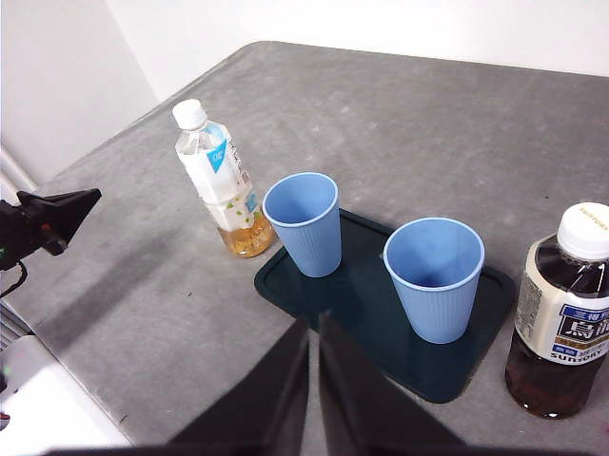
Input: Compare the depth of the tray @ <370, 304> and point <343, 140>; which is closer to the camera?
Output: the tray @ <370, 304>
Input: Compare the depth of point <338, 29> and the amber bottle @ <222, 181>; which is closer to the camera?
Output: the amber bottle @ <222, 181>
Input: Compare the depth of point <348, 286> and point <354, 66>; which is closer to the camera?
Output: point <348, 286>
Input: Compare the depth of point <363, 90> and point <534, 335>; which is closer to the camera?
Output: point <534, 335>
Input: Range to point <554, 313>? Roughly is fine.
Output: ~26 centimeters
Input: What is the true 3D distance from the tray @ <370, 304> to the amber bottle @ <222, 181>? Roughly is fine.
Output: ~21 centimeters
